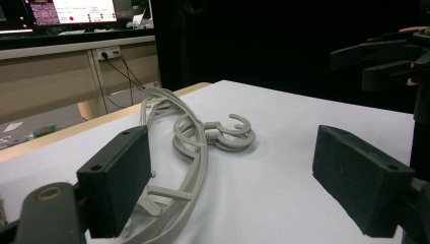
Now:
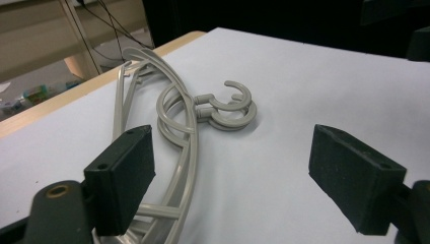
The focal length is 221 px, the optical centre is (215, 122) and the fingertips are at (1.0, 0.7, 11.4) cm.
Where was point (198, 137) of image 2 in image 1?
[207, 152]
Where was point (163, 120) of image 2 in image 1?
[178, 137]
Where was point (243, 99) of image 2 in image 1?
[244, 127]
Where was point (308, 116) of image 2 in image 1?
[299, 144]
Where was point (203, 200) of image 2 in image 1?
[209, 198]
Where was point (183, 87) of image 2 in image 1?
[195, 116]
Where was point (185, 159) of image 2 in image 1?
[196, 165]
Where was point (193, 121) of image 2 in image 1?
[203, 139]
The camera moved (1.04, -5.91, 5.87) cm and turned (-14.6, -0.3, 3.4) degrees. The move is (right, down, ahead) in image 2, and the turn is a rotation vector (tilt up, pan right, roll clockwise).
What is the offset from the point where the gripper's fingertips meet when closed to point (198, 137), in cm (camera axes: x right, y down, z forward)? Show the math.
Match in image 1: (207, 152)
Lens distortion: small
Corrected for the turn = (207, 152) rotated by (14.6, 0.3, -3.4) degrees = (208, 96)
Shift in y = 96 - 137 = -41 px
Pixels from centre = 96 - 122 = -26 px
Depth = (focal length · move down - pixels from centre · move ahead) / shift = (221 · (-5.91) - (-26) · 5.87) / (-41) = (-1306.11 - (-152.62)) / (-41) = -1153.49 / (-41) = 28.1 cm
Right of the camera = (x - centre x) · depth / focal length = (198 - 215) · 28.1 / 221 = -2.2 cm
Down from the camera = (y - centre y) · depth / focal length = (137 - 122) · 28.1 / 221 = 1.9 cm
Offset = (right, down, depth) - fingertips = (-2.2, 1.9, 28.1) - (1.0, 0.7, 11.4) = (-3.2, 1.2, 16.7) cm
Between the fingers? no
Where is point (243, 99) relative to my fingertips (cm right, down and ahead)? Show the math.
Match in image 1: (244, 127)
Lens distortion: small
Corrected for the turn = (244, 127) rotated by (14.6, 0.3, -3.4) degrees = (245, 68)
Shift in y = 68 - 99 = -31 px
Pixels from centre = 68 - 122 = -54 px
Depth = (focal length · move down - pixels from centre · move ahead) / shift = (221 · (-5.91) - (-54) · 5.87) / (-31) = (-1306.11 - (-316.98)) / (-31) = -989.13 / (-31) = 31.9 cm
Right of the camera = (x - centre x) · depth / focal length = (243 - 215) · 31.9 / 221 = 4.0 cm
Down from the camera = (y - centre y) · depth / focal length = (99 - 122) · 31.9 / 221 = -3.3 cm
Offset = (right, down, depth) - fingertips = (4.0, -3.3, 31.9) - (1.0, 0.7, 11.4) = (3.0, -4.0, 20.5) cm
Between the fingers? no
